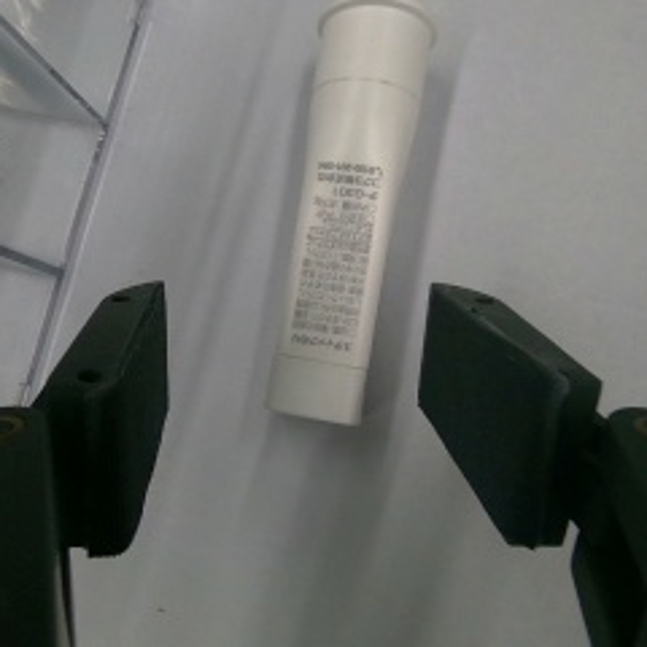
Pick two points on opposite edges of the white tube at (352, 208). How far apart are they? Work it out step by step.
Physical size ≈ 1.9 cm
Endpoints: (301, 201), (391, 214)
Size in the image = √((391 - 301)² + (214 - 201)²) = 91 px
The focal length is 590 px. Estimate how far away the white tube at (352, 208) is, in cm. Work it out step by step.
Distance from the camera = focal length × physical size / size in the image = 590 × 1.9 / 91 = 12.3 cm
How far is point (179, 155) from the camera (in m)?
0.155
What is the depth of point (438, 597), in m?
0.129
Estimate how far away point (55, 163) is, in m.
0.160
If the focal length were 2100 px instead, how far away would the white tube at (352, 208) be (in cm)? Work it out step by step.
Distance from the camera = focal length × physical size / size in the image = 2100 × 1.9 / 91 = 43.8 cm
